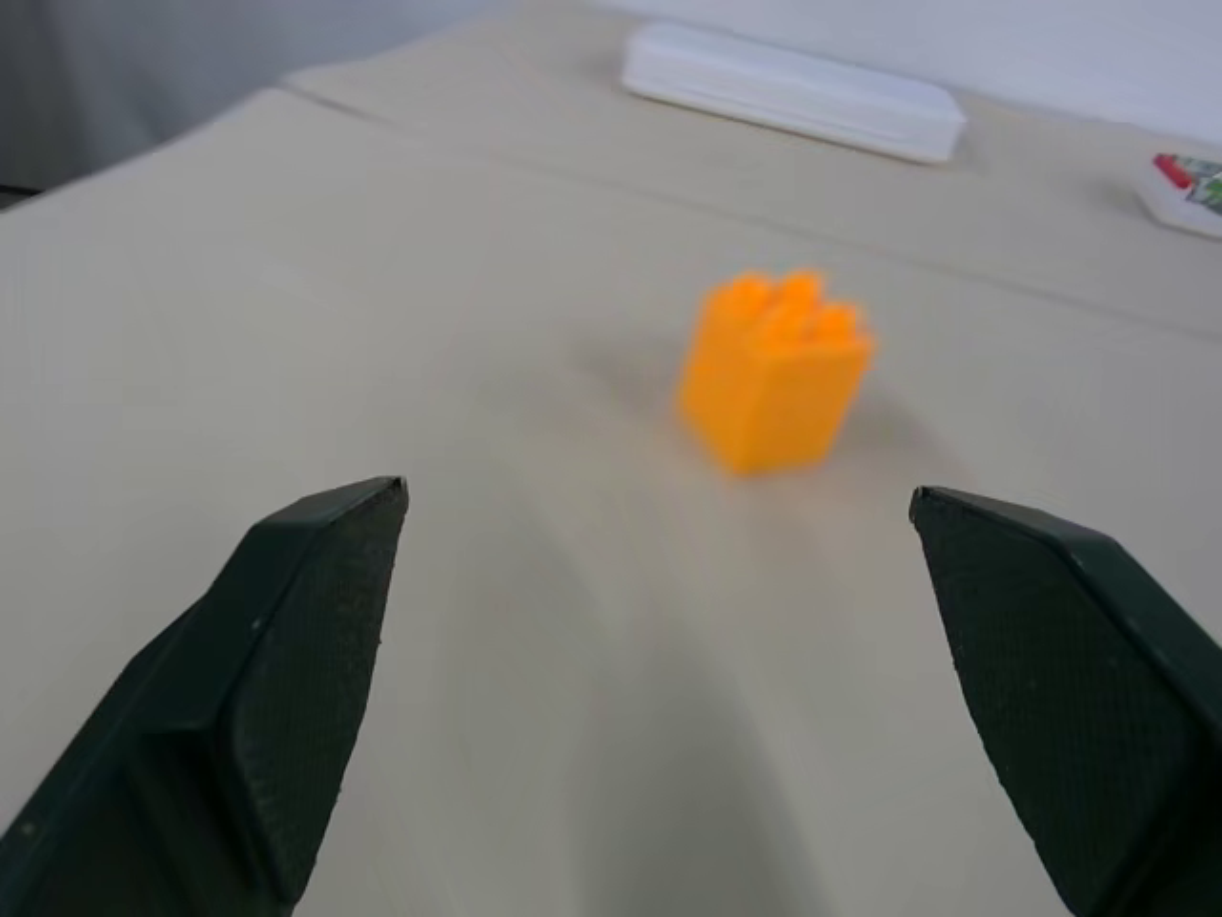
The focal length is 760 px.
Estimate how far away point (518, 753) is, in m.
0.124
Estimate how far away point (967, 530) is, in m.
0.089
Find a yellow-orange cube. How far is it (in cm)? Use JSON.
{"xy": [778, 362], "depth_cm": 17.3}
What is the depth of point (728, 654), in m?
0.147
